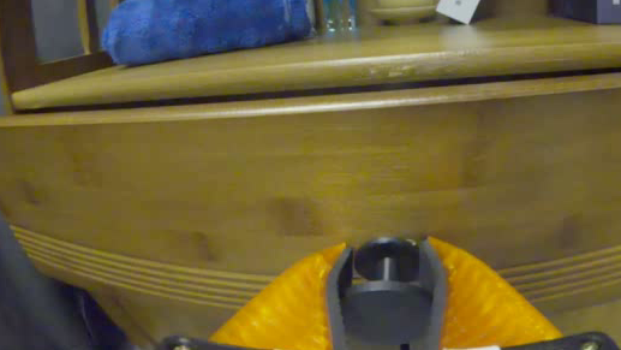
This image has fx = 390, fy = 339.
Query: Quick one: depth of point (471,314), in inches? Tell me briefly.
Result: Its depth is about 3.9 inches.
Query: Quick one: depth of point (352,85), in inches? Tell me briefly.
Result: Its depth is about 6.6 inches.
Query: Quick one: depth of point (589,159), in inches? Tell me briefly.
Result: Its depth is about 5.5 inches.
